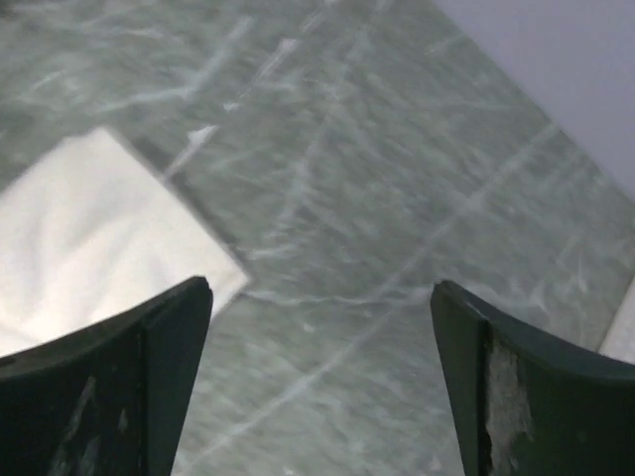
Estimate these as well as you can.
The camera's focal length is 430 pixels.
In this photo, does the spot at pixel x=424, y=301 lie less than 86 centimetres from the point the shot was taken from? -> yes
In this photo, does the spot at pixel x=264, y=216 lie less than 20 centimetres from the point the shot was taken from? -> no
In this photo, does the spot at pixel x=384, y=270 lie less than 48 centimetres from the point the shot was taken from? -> yes
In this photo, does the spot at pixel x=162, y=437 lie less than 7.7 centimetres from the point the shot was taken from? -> no
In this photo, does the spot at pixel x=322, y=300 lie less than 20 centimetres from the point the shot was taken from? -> no
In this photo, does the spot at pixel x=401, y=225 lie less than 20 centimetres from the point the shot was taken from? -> no
